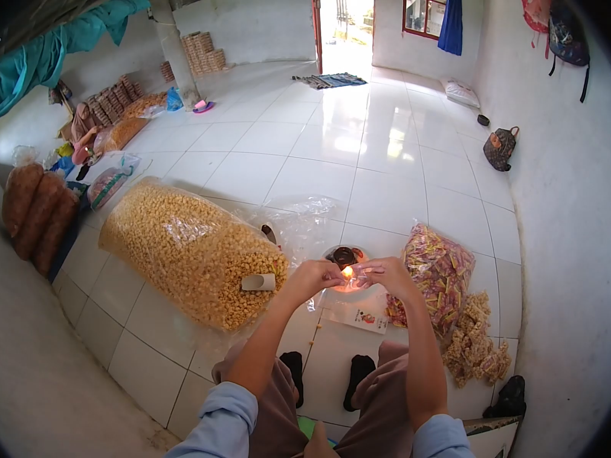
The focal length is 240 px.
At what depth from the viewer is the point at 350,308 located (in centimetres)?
77.4

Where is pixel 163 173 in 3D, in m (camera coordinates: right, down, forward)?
(-0.935, -0.383, 1.323)

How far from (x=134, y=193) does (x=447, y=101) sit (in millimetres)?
2722

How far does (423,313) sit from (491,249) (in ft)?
3.108

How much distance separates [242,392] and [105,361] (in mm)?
980

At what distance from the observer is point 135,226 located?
717 mm

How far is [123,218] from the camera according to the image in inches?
28.92

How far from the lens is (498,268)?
0.860m

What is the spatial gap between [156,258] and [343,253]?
0.680 m

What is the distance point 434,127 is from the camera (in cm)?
162.3

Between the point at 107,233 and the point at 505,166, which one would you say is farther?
the point at 505,166

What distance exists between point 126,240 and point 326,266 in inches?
30.39

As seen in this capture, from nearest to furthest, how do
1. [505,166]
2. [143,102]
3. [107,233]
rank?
[107,233] < [505,166] < [143,102]

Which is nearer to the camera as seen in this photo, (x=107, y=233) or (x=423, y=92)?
(x=107, y=233)

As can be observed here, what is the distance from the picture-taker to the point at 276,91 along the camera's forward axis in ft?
6.332

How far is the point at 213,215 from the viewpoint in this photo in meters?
0.835

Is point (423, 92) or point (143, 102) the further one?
point (143, 102)

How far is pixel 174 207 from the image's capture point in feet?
2.572

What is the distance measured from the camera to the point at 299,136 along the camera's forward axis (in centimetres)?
147.8

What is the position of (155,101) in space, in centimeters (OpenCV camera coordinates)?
(-191.5, -170.0, 225.8)

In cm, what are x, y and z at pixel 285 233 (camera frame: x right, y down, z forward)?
(-7.9, 1.7, 91.5)

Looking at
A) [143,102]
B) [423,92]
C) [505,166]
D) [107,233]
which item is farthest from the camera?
[143,102]

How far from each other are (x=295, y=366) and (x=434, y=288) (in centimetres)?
56.1
